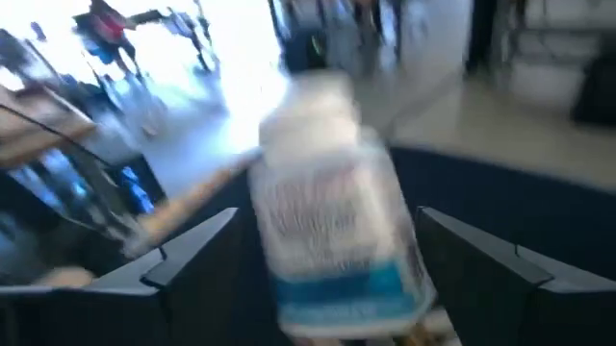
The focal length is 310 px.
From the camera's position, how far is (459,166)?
353 millimetres

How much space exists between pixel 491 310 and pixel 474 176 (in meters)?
0.313

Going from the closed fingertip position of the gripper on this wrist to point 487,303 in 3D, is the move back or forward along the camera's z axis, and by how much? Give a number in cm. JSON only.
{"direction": "back", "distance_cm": 3.7}

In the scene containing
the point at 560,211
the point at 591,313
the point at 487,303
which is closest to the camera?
the point at 591,313

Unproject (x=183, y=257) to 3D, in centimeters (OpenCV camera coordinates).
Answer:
(-2.7, 1.8, 6.9)

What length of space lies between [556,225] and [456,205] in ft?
0.324

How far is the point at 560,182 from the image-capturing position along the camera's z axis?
11.70 inches

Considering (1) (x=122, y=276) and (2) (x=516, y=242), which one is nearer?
(1) (x=122, y=276)

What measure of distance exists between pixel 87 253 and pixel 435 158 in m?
0.551

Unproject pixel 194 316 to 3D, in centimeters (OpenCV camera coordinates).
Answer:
(-2.6, 3.3, 7.1)

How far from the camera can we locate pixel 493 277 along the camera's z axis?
70 millimetres

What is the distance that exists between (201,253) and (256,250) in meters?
0.338

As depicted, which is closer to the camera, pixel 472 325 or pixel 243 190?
pixel 472 325

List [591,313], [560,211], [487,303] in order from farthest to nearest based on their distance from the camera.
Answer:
[560,211], [487,303], [591,313]

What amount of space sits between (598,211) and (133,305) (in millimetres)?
386

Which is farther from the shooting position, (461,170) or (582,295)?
(461,170)

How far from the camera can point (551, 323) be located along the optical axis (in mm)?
56

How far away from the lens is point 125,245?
0.536 meters

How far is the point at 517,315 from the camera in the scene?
0.210 ft

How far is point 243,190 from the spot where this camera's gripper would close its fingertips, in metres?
0.291

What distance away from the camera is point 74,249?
1.621 ft

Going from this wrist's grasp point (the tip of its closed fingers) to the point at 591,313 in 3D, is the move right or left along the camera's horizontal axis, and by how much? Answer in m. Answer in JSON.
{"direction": "right", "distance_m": 0.035}

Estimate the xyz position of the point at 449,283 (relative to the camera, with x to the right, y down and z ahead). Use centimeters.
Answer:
(4.0, 3.0, 8.7)

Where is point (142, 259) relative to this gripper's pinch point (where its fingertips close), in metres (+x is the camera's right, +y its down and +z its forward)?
(-0.047, 0.000, -0.041)

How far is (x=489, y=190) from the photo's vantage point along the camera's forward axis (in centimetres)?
34.7

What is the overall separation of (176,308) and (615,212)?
37.9cm

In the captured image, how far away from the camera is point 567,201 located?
11.91 inches
